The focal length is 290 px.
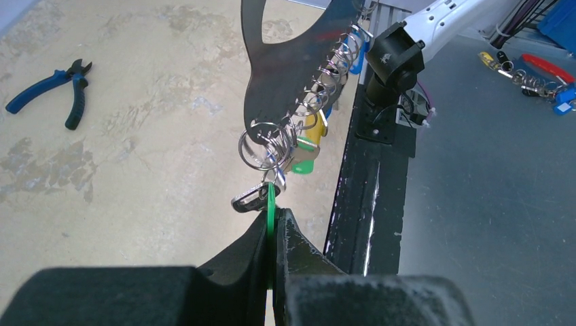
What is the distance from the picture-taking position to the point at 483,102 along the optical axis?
0.597m

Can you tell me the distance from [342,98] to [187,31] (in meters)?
0.362

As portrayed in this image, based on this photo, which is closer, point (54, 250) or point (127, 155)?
point (54, 250)

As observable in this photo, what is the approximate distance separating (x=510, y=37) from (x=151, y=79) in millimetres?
782

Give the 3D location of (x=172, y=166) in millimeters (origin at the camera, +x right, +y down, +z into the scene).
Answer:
(-198, 3, 485)

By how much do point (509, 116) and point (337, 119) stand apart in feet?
1.166

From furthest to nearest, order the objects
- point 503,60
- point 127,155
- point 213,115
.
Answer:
point 503,60, point 213,115, point 127,155

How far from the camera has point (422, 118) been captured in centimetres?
56.0

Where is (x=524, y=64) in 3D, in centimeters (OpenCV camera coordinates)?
(52.5, -22.4, 65.4)

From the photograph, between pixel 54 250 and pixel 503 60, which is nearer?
pixel 54 250

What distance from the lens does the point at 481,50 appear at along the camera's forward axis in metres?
0.670

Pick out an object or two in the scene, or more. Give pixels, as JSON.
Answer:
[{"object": "green key", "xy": [272, 202]}]

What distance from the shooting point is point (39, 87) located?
516 millimetres

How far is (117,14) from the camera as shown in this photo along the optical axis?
630mm

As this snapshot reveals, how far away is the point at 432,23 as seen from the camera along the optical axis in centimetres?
42.5

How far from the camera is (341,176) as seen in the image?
501 millimetres

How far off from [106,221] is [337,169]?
373 millimetres

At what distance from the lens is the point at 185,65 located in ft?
1.911
